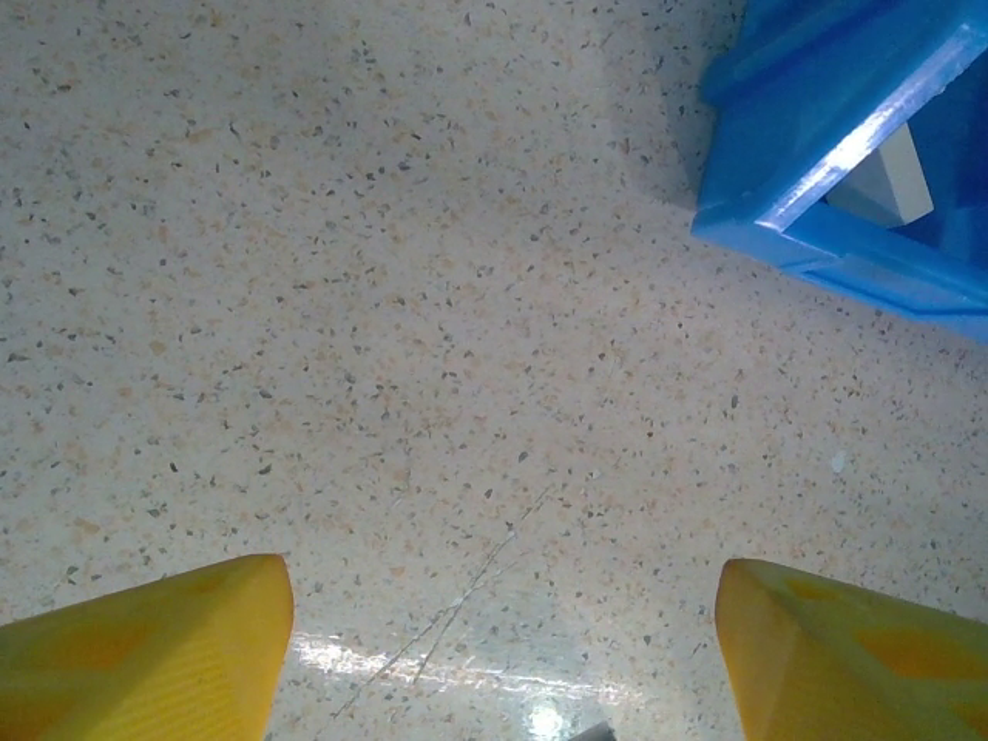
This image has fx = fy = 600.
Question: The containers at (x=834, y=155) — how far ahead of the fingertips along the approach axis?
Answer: about 10.6 centimetres

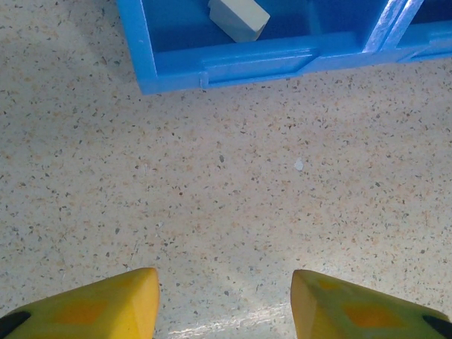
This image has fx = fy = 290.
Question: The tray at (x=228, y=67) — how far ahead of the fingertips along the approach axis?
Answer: about 11.9 centimetres

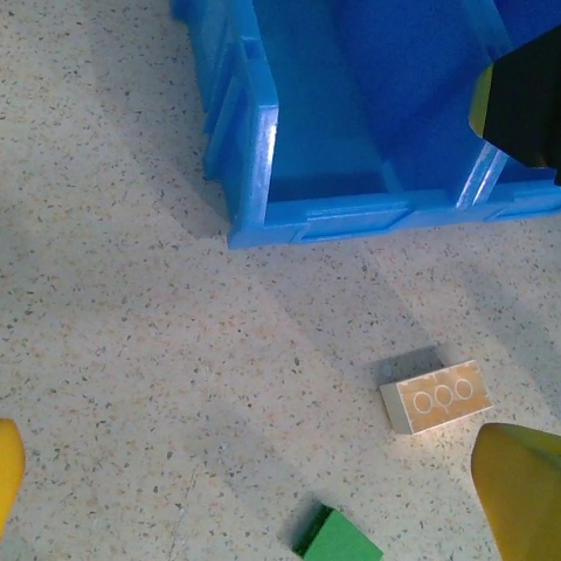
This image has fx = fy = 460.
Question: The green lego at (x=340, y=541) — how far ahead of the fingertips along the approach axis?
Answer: about 8.9 centimetres

